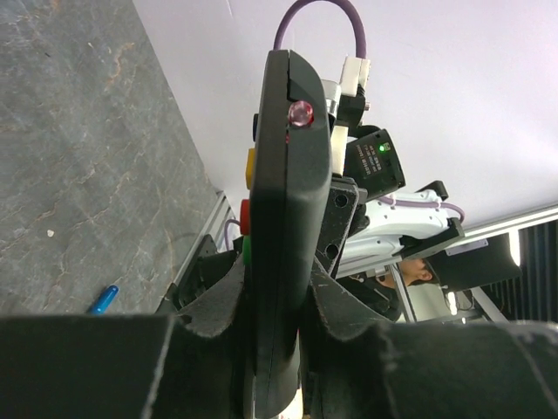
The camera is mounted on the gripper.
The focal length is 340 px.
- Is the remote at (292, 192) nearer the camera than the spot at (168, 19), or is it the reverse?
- the remote at (292, 192)
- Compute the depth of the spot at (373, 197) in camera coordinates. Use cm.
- 30.9 cm
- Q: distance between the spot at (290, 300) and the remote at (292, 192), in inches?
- 1.2 in
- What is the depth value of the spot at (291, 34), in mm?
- 691 mm
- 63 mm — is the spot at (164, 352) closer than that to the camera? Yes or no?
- yes
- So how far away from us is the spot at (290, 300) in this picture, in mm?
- 79 mm
